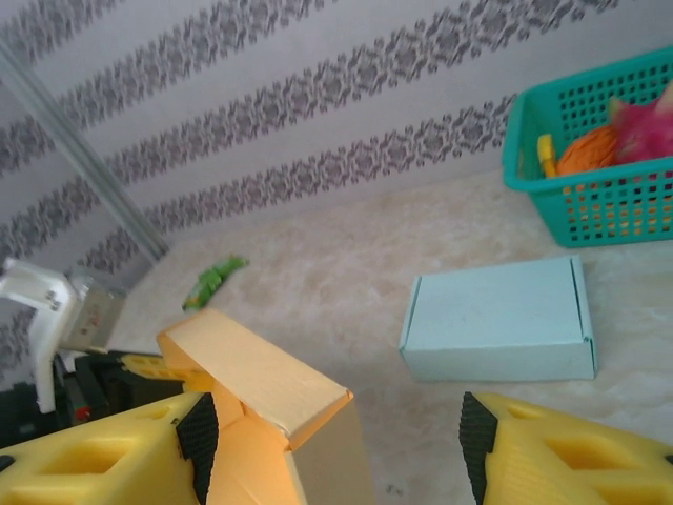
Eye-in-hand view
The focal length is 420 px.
Counting only the direction the gripper points, the paper box seen at (263,385) is ahead of the jaw tips by nine centimetres.
Lining my fingers up with the paper box seen at (263,385) takes a sideways move of four centimetres to the left.
